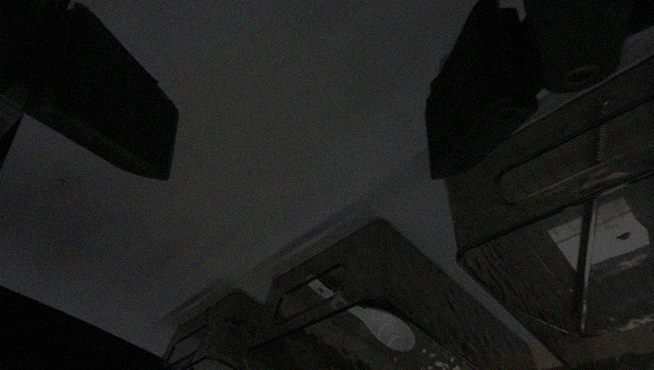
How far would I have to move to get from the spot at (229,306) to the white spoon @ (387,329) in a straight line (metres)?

0.169

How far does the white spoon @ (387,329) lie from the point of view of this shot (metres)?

0.341

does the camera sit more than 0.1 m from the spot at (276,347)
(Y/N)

Y

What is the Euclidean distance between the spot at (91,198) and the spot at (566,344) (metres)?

0.431

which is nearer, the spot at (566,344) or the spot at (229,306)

spot at (566,344)

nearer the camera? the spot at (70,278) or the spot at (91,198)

spot at (91,198)

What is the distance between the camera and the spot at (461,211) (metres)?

0.199

